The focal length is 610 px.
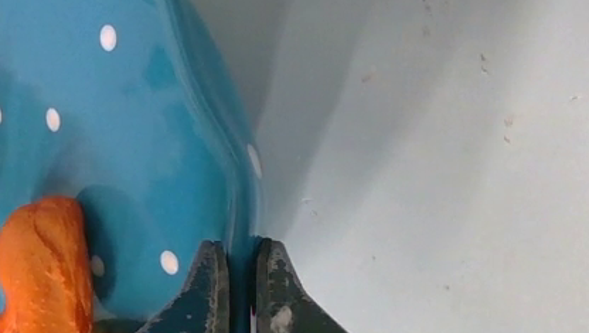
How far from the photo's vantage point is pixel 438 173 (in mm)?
179

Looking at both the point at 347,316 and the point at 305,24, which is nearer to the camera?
the point at 305,24

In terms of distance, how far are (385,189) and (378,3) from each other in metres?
0.05

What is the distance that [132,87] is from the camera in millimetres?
157

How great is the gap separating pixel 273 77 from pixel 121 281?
77 mm

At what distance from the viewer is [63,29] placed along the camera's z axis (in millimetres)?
169

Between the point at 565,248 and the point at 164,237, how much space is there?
0.11 m

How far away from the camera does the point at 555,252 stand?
0.17 metres

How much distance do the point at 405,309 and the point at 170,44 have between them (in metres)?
0.11

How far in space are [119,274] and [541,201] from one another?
118mm

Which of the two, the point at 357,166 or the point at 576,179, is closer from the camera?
the point at 576,179

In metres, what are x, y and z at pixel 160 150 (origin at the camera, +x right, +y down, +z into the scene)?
(-0.035, -0.004, 0.155)

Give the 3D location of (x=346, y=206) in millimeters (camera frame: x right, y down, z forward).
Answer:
(16, 13, 193)

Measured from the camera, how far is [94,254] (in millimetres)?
173

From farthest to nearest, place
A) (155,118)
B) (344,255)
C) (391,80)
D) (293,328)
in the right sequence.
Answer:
(344,255) → (391,80) → (155,118) → (293,328)

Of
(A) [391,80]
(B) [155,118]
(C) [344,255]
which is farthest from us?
(C) [344,255]

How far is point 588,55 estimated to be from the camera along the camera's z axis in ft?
0.51

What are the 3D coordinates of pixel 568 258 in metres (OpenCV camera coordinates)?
(0.075, 0.025, 0.171)

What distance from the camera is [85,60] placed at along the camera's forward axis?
165 mm

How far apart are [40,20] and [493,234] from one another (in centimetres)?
14.5

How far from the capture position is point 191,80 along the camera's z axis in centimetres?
14.0

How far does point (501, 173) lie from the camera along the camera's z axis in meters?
0.17
